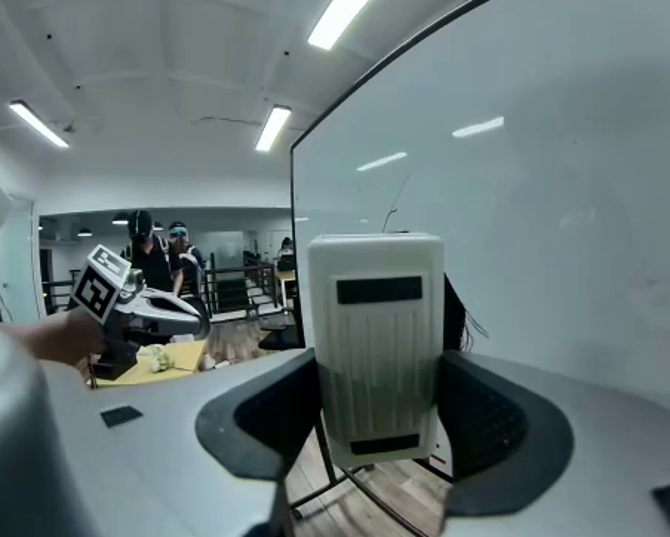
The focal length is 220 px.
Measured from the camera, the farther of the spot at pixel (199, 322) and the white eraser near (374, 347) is the spot at pixel (199, 322).
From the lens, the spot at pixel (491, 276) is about 261 millimeters away.
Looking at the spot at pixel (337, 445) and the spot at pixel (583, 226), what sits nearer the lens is the spot at pixel (337, 445).
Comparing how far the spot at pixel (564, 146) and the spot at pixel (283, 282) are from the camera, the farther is the spot at pixel (283, 282).
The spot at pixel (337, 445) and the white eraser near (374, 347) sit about 55 millimeters from each other.
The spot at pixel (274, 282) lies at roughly 5118 millimeters from the camera.
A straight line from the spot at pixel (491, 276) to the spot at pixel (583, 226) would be 134 millimeters long.
